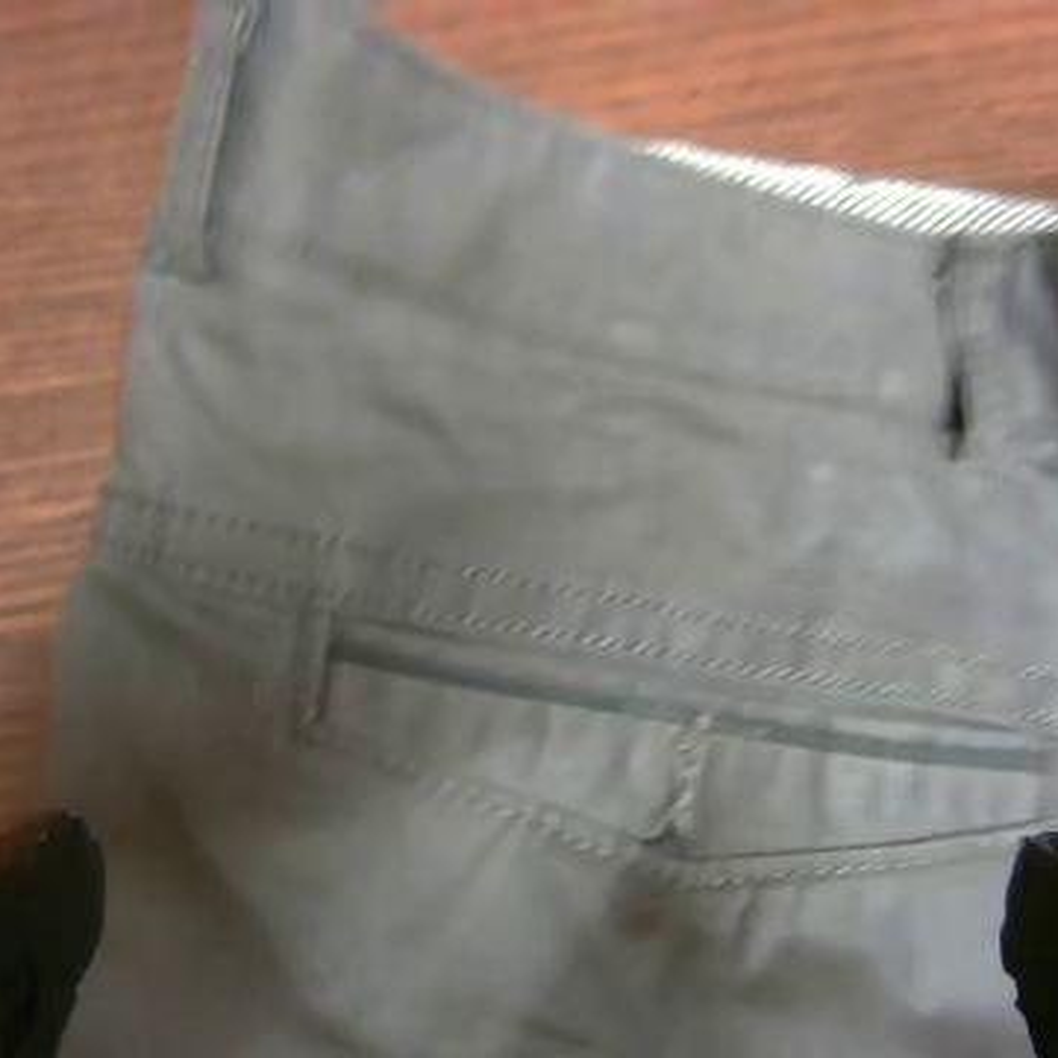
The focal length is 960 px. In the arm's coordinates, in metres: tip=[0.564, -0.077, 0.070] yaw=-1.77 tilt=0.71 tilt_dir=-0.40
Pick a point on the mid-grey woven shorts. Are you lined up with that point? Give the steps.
Mid-grey woven shorts: pixel (753, 527)
Spot straight below the gripper: (482, 822)
Offset right in the image: about 0.049 m
Offset up in the image: about 0.054 m
Image right, in the arm's axes = (cos(yaw), sin(yaw)) = (cos(-1.77), sin(-1.77)) = (-0.198, -0.980)
Image up, in the arm's axes = (-sin(yaw), cos(yaw)) = (0.980, -0.198)
Move = offset right * image right + offset up * image up = 0.049 * (-0.198, -0.980) + 0.054 * (0.980, -0.198) = (0.043, -0.059) m
New position = tip + move = (0.564, -0.077) + (0.043, -0.059) = (0.607, -0.136) m
Length of the move = sqrt(0.043^2 + (-0.059)^2) = 0.073 m
Lined up (within 0.02 m)? 0.073 >= 0.02, so no
